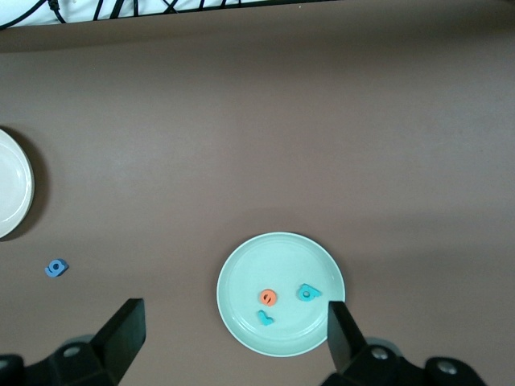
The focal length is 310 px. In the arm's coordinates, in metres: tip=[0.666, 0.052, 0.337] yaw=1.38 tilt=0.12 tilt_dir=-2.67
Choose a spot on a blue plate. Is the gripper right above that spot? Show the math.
Blue plate: at (283, 263)
Going straight down, the gripper lands at: (266, 226)
Error right in the picture ≈ 0.026 m
Error up in the picture ≈ -0.058 m
Picture right, in the arm's axes = (cos(yaw), sin(yaw)) = (cos(1.38), sin(1.38)) = (0.190, 0.982)
Picture up, in the arm's axes = (-sin(yaw), cos(yaw)) = (-0.982, 0.190)
Move = error right * picture right + error up * picture up = 0.026 * (0.190, 0.982) + (-0.058) * (-0.982, 0.190) = (0.062, 0.015) m
New position = tip + move = (0.666, 0.052) + (0.062, 0.015) = (0.728, 0.067) m
Distance to move = sqrt(0.062^2 + 0.015^2) = 0.064 m
Lined up (within 0.02 m)? 0.064 >= 0.02, so no
